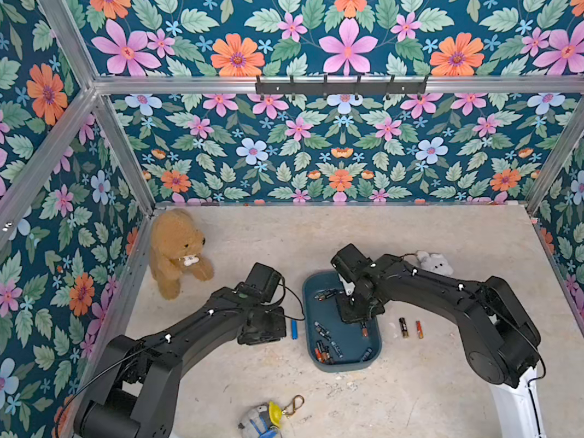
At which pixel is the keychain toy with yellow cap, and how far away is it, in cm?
(259, 424), 78.6 cm
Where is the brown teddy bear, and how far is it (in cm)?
(176, 244), 91.1 cm
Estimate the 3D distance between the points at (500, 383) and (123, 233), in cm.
103.2
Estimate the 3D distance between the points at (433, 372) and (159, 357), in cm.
63.6
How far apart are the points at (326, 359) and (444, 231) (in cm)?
52.9
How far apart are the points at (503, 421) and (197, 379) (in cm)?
62.6
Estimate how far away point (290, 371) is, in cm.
90.7
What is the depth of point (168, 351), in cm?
49.0
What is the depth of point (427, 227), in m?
1.179
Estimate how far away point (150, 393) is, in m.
0.449
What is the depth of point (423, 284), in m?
0.658
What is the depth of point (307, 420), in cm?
84.0
